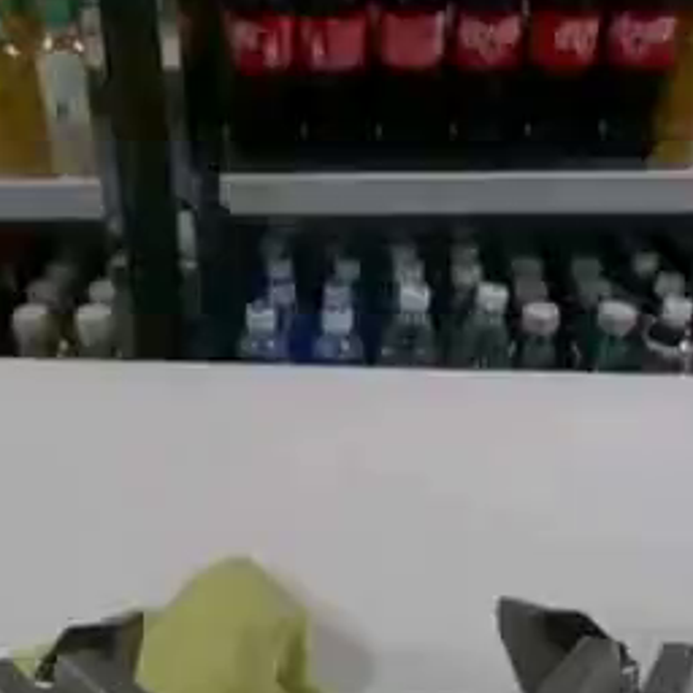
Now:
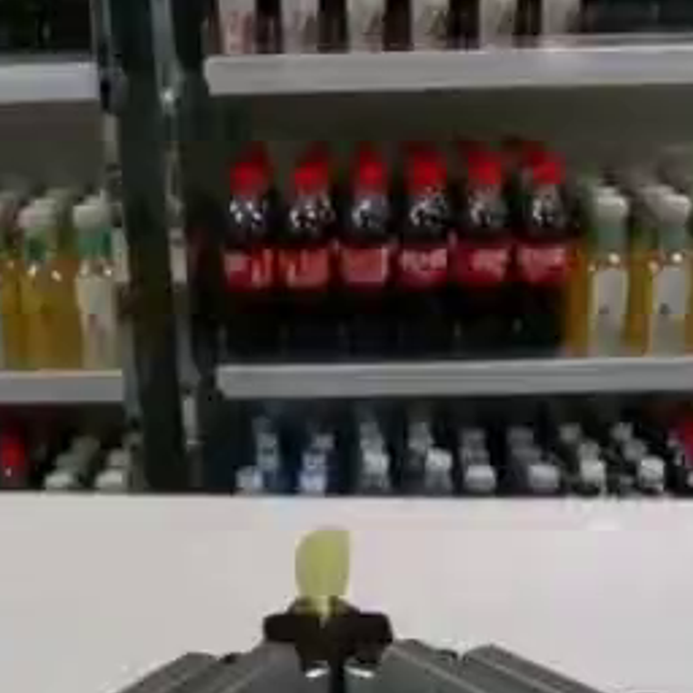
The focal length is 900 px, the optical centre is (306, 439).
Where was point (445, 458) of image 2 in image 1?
[498, 292]
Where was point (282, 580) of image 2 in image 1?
[344, 514]
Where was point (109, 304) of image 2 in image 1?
[82, 91]
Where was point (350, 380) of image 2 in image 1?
[385, 193]
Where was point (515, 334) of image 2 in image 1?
[599, 136]
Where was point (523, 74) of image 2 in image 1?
out of view
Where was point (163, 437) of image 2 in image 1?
[155, 264]
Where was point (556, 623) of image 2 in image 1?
out of view
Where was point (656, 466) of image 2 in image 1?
out of view
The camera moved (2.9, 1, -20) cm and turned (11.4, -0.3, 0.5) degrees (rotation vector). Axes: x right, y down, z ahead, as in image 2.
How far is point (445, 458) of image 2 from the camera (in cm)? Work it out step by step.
Same point in image 1: (498, 292)
Lens distortion: small
With the camera's turn undone = (498, 292) rotated by (-11.4, 0.3, -0.5) degrees = (500, 471)
Disparity in x = 500 - 445 = 55 px
Pixels from centre = 500 - 306 = 194 px
Depth = (focal length × move right - pixels from centre × move ahead) / disparity = (900 × 2.9 - 194 × (-20)) / 55 = (2610 - (-3880)) / 55 = 6490 / 55 = 118.0 cm
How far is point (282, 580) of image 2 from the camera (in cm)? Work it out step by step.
Same point in image 1: (344, 514)
Lens distortion: small
With the camera's turn undone = (344, 514) rotated by (-11.4, 0.3, -0.5) degrees = (352, 700)
Disparity in y = 700 - 580 = 120 px
Pixels from centre = 700 - 439 = 261 px
Depth = (focal length × move down - pixels from centre × move ahead) / disparity = (900 × 1 - 261 × (-20)) / 120 = (900 - (-5220)) / 120 = 6120 / 120 = 51.0 cm
